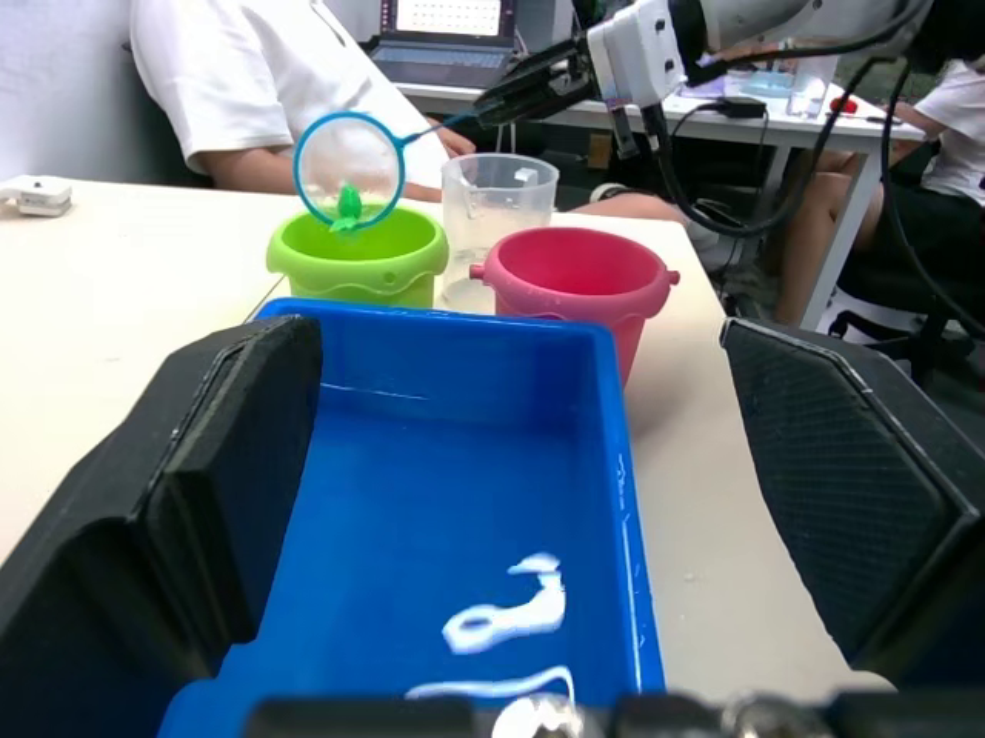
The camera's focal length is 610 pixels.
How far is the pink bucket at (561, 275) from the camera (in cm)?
37.3
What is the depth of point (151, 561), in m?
0.057
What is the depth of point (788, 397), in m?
0.079
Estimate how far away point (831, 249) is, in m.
1.165
